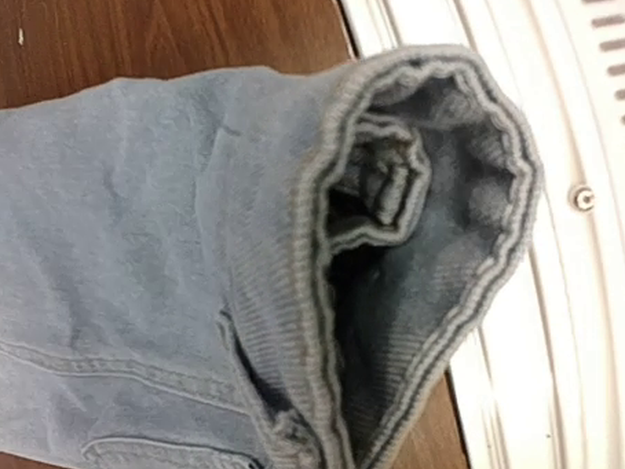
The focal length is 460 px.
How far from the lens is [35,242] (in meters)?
0.23

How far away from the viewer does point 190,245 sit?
0.657 ft

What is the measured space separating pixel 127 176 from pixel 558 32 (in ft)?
0.67

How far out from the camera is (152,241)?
0.688 feet

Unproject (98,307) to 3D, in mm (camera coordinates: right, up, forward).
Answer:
(-115, -38, 227)

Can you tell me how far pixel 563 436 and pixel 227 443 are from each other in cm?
16.9

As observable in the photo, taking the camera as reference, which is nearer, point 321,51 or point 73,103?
point 321,51

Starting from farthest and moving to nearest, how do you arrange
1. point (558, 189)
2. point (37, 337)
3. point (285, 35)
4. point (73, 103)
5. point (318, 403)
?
point (37, 337), point (73, 103), point (285, 35), point (558, 189), point (318, 403)

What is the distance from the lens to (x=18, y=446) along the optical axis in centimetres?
26.7

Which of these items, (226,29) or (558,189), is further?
(226,29)

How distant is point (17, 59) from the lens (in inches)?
9.13

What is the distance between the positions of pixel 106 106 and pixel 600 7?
0.764 ft

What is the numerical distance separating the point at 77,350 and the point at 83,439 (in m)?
0.06

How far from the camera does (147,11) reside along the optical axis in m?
0.21

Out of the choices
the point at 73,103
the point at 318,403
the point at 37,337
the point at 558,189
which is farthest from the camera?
the point at 37,337

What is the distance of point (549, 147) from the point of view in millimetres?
170

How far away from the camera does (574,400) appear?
0.18m

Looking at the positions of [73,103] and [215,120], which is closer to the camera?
[215,120]

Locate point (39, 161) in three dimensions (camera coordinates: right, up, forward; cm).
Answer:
(-15.1, 4.1, 22.5)

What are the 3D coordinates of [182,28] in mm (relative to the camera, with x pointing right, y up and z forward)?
(-63, 100, 204)

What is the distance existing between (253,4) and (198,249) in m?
0.11

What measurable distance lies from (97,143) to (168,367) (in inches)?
4.65

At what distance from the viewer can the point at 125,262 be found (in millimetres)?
216
